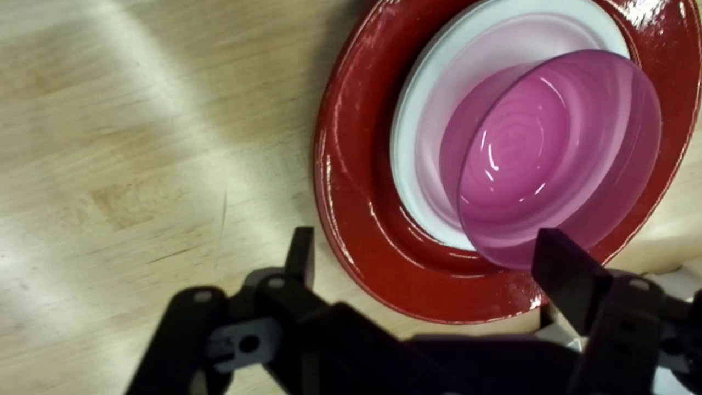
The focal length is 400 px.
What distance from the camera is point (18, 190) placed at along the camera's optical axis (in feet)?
0.665

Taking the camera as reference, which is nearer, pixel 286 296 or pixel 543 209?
pixel 286 296

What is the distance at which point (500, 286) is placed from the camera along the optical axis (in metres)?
0.292

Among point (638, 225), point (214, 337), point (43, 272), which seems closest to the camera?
point (214, 337)

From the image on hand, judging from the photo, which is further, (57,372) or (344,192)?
(57,372)

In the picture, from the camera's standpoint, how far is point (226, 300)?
10.8cm

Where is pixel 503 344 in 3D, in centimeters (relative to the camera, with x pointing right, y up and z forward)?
(3.5, -3.4, 9.3)

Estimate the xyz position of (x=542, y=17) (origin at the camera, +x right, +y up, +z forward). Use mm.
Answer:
(102, 96, 215)

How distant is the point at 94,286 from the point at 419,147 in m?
0.206

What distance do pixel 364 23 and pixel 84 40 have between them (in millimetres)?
130

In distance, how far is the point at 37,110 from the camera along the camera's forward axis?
0.628 feet

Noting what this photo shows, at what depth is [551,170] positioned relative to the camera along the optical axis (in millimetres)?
273

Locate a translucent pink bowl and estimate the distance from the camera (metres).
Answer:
(515, 148), 0.261 metres

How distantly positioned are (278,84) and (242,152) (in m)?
0.042

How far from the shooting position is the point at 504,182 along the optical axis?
0.884 ft

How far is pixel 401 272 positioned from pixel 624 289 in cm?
15.9

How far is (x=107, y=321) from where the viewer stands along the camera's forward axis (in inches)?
9.62

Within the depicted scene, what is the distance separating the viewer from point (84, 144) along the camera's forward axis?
20.2 cm

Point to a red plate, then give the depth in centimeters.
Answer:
(351,165), 22.3 centimeters
